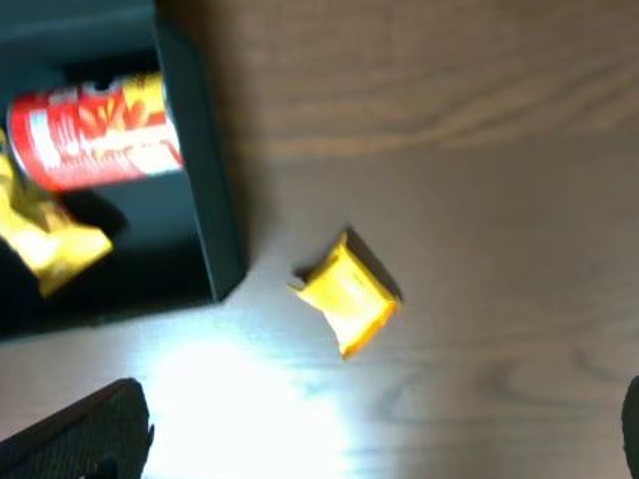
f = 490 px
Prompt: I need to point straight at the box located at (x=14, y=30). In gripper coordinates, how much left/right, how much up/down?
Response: 21.3 centimetres left and 6.2 centimetres up.

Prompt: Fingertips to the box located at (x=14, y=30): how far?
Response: 32.0 centimetres.

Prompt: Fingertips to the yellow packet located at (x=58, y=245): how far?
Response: 33.2 centimetres.

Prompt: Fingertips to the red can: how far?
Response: 28.8 centimetres.

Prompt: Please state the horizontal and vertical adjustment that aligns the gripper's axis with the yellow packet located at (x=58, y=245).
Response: 22.4 centimetres left and 7.7 centimetres down.

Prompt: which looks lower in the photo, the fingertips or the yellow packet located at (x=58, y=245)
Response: The fingertips.

